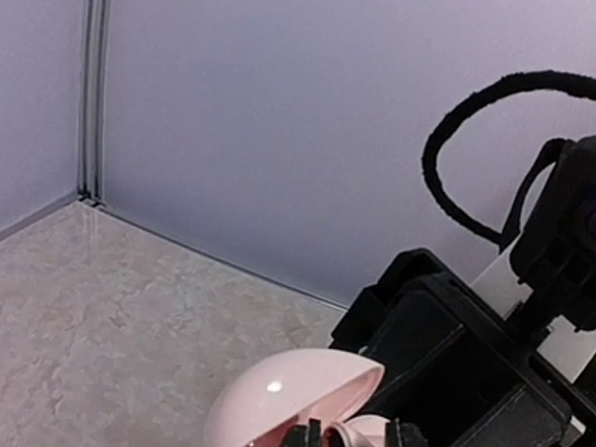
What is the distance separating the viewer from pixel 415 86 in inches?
23.79

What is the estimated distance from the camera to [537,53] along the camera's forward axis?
0.532 metres

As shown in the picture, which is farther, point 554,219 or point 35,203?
point 35,203

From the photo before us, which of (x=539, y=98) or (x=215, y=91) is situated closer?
(x=539, y=98)

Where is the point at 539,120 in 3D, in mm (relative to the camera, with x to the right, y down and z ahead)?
(277, -117, 561)

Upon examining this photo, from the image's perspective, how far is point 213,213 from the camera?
79.5 cm

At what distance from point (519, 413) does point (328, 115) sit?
1.842 ft

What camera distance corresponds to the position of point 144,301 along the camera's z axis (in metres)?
0.626

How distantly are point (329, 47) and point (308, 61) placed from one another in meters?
0.033

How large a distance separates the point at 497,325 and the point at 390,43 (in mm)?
497

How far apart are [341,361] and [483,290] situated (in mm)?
88

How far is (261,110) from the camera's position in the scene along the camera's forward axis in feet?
2.287

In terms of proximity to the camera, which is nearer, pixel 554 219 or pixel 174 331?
pixel 554 219

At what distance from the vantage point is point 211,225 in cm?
80.6

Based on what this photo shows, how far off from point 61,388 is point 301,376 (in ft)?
1.528

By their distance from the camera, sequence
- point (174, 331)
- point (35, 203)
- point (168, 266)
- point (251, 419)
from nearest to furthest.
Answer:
1. point (251, 419)
2. point (174, 331)
3. point (168, 266)
4. point (35, 203)

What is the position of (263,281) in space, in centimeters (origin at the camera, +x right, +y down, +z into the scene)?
(-4.6, 7.7, 70.2)

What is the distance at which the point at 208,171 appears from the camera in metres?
0.769

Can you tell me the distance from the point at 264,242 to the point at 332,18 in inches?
13.07

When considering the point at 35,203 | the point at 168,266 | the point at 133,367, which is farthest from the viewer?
the point at 35,203

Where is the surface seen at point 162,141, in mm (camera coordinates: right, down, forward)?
(-206, -121, 784)

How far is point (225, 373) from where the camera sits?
54.6 centimetres

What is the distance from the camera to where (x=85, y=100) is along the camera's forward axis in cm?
78.8
